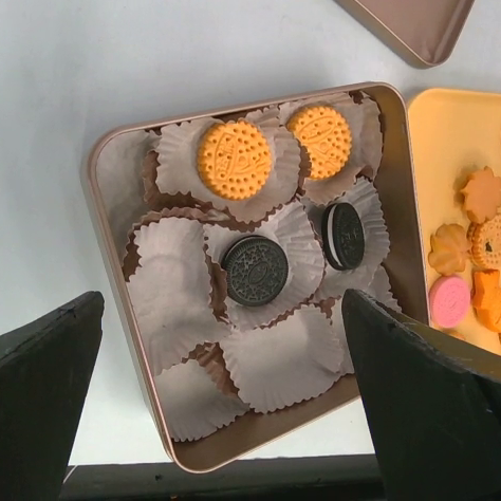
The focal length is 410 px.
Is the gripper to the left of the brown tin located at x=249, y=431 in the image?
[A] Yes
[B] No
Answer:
[A] Yes
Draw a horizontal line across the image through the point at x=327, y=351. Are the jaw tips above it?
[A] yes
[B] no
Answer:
[A] yes
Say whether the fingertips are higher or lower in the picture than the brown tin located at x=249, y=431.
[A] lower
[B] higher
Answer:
[B] higher
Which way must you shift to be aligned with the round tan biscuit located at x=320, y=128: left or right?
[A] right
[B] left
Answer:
[A] right
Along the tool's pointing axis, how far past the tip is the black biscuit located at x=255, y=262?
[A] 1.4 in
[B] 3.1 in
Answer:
[B] 3.1 in
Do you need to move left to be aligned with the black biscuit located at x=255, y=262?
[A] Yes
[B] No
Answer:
[B] No
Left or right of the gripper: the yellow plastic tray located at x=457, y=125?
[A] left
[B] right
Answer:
[B] right
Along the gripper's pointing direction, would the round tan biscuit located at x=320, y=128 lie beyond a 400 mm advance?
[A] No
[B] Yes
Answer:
[A] No
